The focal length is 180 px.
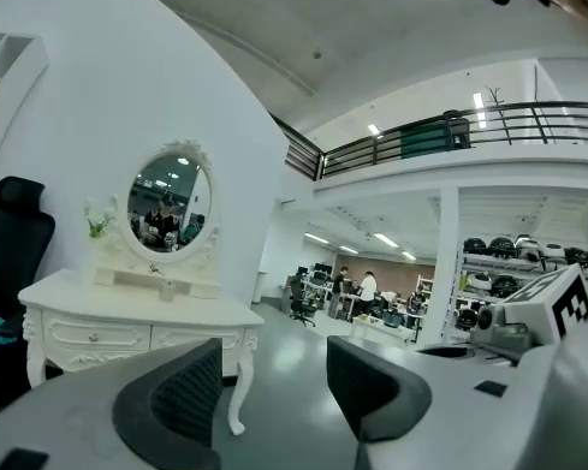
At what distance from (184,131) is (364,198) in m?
2.944

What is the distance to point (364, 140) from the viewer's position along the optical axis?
10.827ft

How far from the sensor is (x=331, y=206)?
373.3 cm

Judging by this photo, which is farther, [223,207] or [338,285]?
[338,285]

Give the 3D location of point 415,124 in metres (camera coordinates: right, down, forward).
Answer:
(2.037, -1.859, 2.550)

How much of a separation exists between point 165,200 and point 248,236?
56.8 cm

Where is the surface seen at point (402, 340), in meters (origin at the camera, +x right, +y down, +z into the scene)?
(1.515, 1.410, 2.083)

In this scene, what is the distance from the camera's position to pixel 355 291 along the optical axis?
4.631 meters

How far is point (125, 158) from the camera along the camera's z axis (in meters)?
0.676

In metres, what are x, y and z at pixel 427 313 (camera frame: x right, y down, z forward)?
(1.529, 0.846, 1.722)

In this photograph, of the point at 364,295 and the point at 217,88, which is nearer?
the point at 217,88

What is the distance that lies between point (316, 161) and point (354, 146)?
860 mm

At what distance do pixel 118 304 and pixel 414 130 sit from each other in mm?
3944

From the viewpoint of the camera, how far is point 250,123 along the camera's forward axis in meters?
1.189

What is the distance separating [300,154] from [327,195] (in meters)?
1.003

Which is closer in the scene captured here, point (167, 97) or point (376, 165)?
point (167, 97)

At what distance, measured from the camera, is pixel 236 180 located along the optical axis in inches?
44.33

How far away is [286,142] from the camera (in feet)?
4.742

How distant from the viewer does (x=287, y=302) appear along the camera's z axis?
4134 mm

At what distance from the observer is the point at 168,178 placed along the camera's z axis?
2.833ft

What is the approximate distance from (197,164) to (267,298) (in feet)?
12.022

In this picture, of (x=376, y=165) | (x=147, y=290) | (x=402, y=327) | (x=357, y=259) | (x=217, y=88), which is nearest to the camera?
(x=147, y=290)

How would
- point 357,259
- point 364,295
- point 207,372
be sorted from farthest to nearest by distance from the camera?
point 357,259 → point 364,295 → point 207,372
